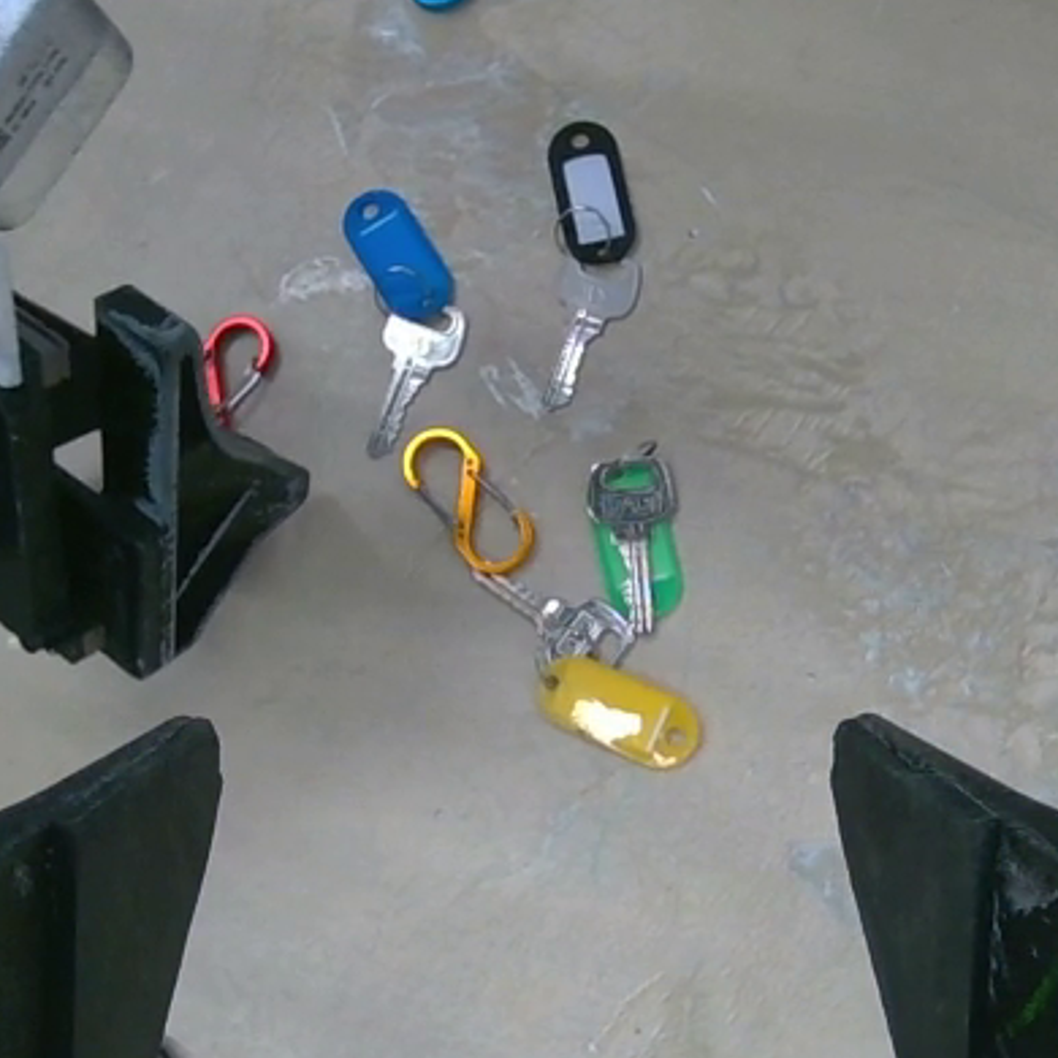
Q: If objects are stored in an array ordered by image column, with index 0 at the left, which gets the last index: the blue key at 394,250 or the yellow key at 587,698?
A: The yellow key.
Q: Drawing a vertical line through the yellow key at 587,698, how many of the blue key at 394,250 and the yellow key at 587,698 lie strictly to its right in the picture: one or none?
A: None.
